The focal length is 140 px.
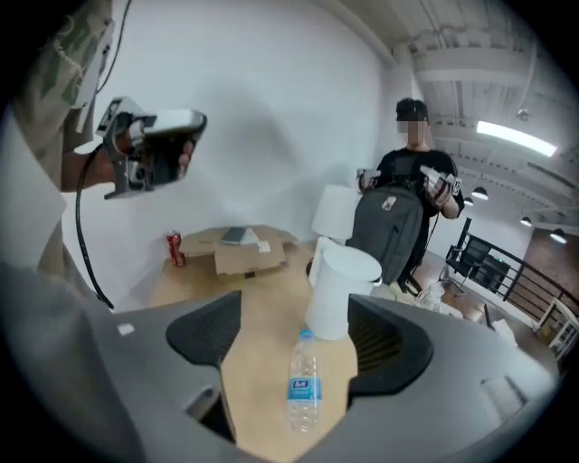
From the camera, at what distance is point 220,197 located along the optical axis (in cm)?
53.7

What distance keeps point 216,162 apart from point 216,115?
0.633 feet

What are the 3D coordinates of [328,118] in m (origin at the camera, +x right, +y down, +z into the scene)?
(0.214, -0.640, 0.642)

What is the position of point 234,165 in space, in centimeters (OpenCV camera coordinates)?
(-23.7, -27.0, 51.7)

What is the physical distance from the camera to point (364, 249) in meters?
0.583

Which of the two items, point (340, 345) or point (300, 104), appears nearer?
point (340, 345)

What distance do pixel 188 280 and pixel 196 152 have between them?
0.513 meters

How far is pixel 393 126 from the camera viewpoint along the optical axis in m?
0.839

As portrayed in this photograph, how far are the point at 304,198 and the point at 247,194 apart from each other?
318mm

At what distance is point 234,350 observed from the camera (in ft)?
0.891

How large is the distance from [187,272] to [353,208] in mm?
721

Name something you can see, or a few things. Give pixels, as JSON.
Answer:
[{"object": "bottle", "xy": [306, 385]}]

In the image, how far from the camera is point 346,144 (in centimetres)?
77.2

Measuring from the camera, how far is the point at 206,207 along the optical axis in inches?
20.54

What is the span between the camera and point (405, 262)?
18.58 inches

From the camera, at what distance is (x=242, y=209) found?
1.992 feet

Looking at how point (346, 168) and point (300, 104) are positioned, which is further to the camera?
point (346, 168)

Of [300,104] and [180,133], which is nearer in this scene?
[180,133]
